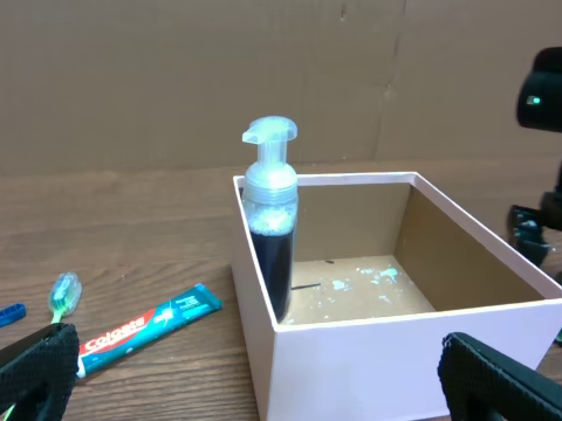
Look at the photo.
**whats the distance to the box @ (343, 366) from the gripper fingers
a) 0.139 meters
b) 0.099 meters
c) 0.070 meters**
a

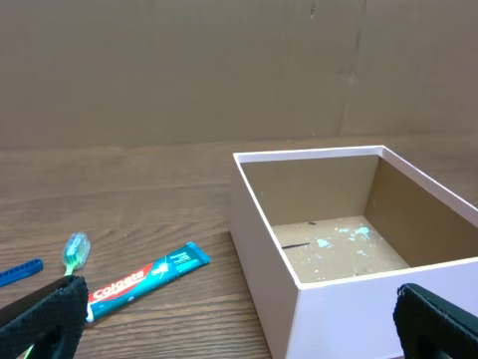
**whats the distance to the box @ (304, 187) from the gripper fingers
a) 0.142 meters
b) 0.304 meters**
b

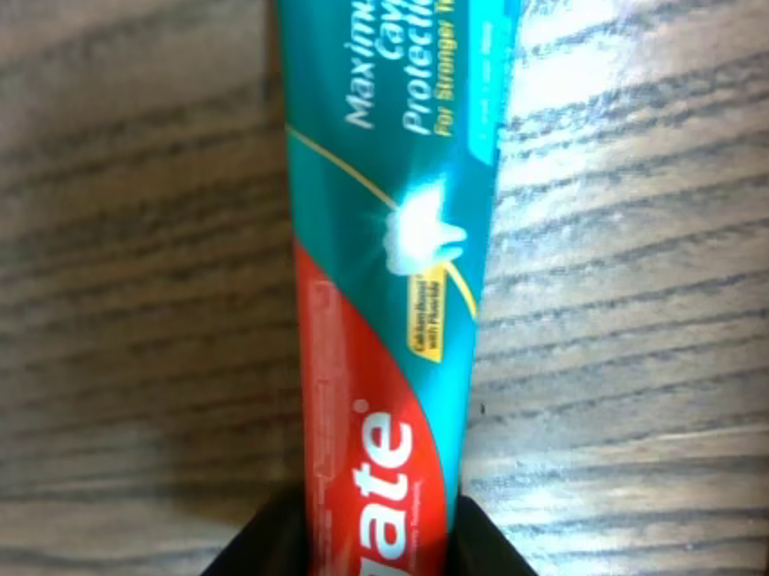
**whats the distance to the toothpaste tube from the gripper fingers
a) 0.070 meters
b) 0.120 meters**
a

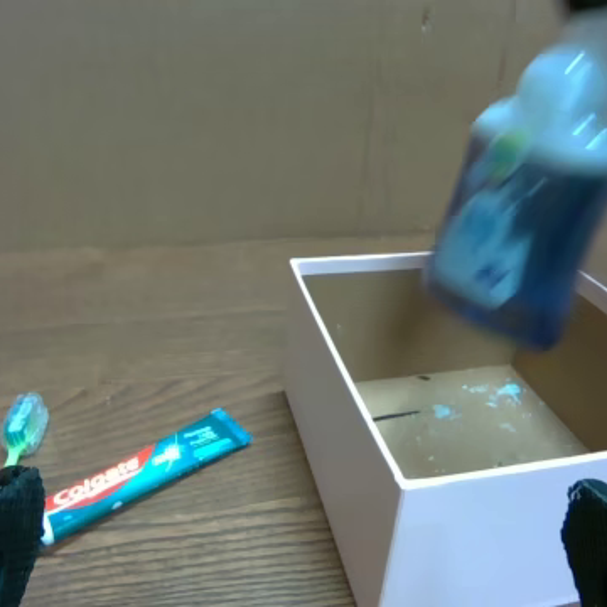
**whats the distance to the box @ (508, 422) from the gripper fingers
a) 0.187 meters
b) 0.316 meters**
b

